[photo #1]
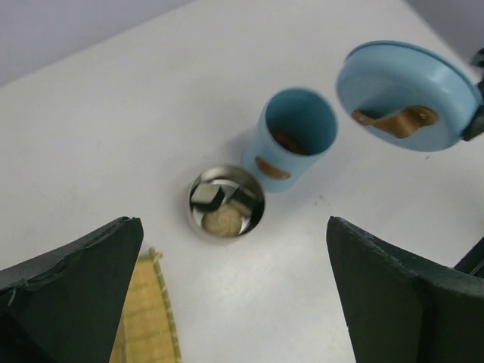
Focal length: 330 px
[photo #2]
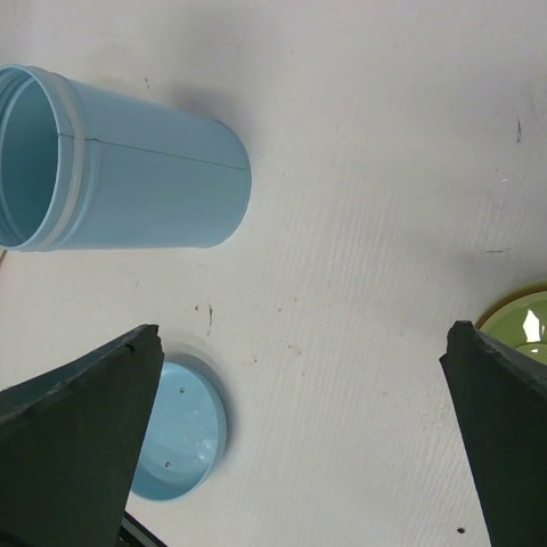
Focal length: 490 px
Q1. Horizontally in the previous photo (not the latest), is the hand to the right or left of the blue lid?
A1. left

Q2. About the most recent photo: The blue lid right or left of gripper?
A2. left

